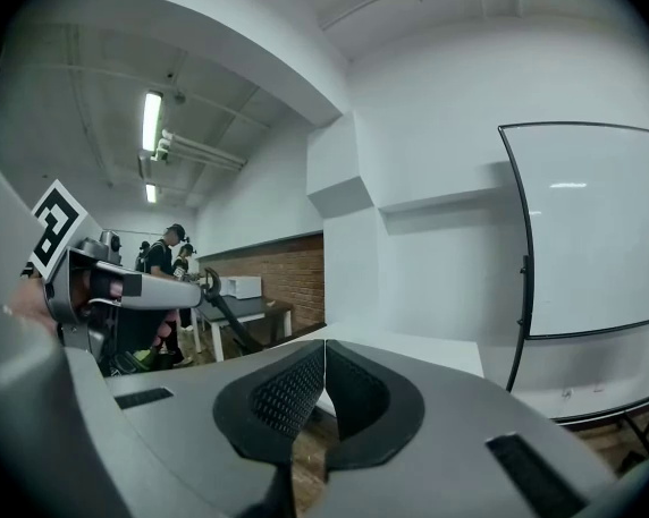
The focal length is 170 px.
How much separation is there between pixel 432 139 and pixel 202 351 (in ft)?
10.331

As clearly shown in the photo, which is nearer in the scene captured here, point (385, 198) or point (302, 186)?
point (385, 198)

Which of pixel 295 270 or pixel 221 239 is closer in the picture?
pixel 295 270

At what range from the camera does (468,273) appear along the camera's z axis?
0.769 m

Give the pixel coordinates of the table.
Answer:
(406, 345)

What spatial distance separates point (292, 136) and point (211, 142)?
71.70 inches

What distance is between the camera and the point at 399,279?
3.386 feet

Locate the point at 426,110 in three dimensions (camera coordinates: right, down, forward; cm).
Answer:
(62.5, -92.0, 75.5)

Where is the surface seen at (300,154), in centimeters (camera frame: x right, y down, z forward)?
(-25.0, -105.2, 155.5)

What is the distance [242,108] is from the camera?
1.696 meters

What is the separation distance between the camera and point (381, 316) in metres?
0.937

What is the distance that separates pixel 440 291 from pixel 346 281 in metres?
0.575

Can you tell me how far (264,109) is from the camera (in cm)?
178.4

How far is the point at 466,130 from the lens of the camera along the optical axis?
62.0 cm

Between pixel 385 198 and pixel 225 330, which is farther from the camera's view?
pixel 225 330

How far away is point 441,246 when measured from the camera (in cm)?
86.7

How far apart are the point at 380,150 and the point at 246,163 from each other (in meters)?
2.339

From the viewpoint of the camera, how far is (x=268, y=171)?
6.334ft
